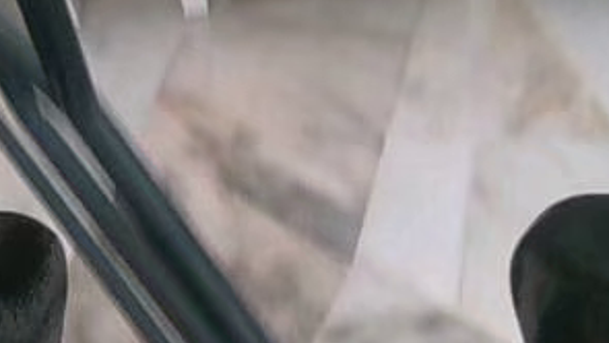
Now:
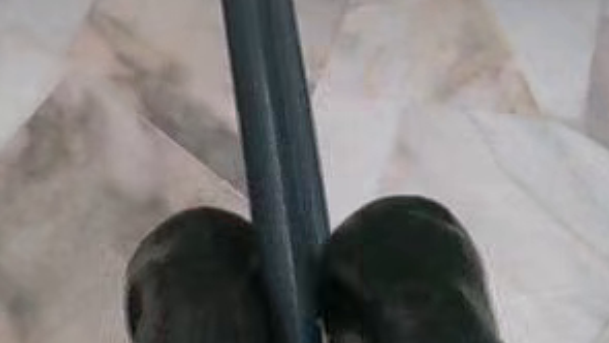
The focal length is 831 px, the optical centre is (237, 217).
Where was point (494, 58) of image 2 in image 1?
[564, 87]
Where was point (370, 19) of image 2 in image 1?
[433, 64]
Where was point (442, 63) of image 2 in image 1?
[511, 97]
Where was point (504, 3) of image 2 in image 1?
[567, 30]
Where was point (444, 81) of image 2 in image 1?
[515, 116]
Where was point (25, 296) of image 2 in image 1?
out of view
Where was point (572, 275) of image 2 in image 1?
out of view
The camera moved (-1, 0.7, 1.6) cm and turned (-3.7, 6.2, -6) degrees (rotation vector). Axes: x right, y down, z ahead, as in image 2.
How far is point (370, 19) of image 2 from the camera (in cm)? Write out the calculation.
Match in image 1: (433, 64)
Lens distortion: small
Without the rotation = (433, 64) rotated by (3.7, -6.2, 6) degrees = (360, 28)
Shift in x = 360 - 370 = -10 px
Pixels from centre = 360 - 237 = 123 px
Depth = (focal length × move right - pixels from centre × move ahead) / shift = (831 × (-1) - 123 × 1.6) / (-10) = (-831 - 196.8) / (-10) = -1027.8 / (-10) = 102.8 cm
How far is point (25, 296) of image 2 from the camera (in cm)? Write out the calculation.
Match in image 1: out of view, so can't triangulate
Depth ≈ 87.2 cm
